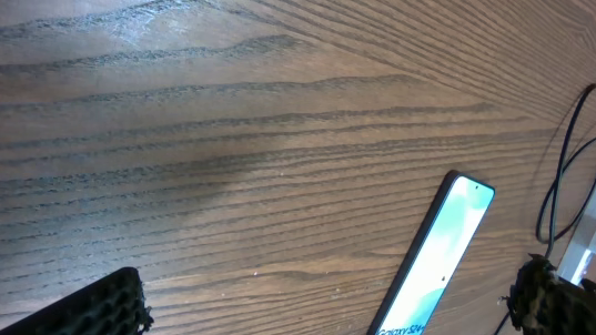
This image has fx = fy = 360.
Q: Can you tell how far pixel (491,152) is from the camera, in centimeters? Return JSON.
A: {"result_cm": 28.9}
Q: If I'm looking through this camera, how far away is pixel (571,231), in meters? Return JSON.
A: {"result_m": 0.519}
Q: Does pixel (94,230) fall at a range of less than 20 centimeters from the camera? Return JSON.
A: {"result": true}
